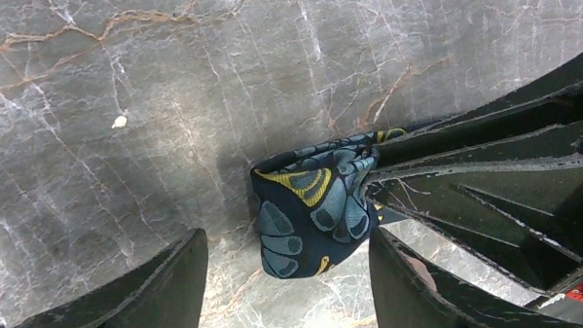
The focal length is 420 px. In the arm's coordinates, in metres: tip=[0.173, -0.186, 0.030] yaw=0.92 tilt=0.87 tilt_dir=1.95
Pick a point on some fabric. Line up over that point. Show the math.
Fabric: pixel (317, 219)
Going straight down, the gripper lands at: (286, 236)
Gap right in the picture ≈ 0.009 m
Gap up in the picture ≈ 0.007 m
Picture right, in the arm's axes = (cos(yaw), sin(yaw)) = (cos(0.92), sin(0.92)) = (0.606, 0.796)
Picture up, in the arm's axes = (-sin(yaw), cos(yaw)) = (-0.796, 0.606)
Move = gap right × picture right + gap up × picture up = 0.009 × (0.606, 0.796) + 0.007 × (-0.796, 0.606) = (0.000, 0.011) m
Goal = tip + move = (0.173, -0.186) + (0.000, 0.011) = (0.173, -0.175) m
Length of the move = √(0.000² + 0.011²) = 0.011 m
Lined up already (within 0.02 m)? 0.011 < 0.02, so yes
